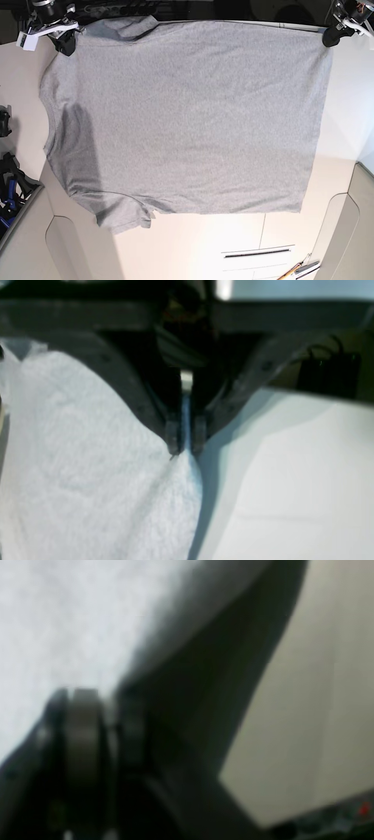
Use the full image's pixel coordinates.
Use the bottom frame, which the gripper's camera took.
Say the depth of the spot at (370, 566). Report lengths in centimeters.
~15.0 centimeters

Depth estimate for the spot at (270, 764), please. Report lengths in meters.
~0.142 meters

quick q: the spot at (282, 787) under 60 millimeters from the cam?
no

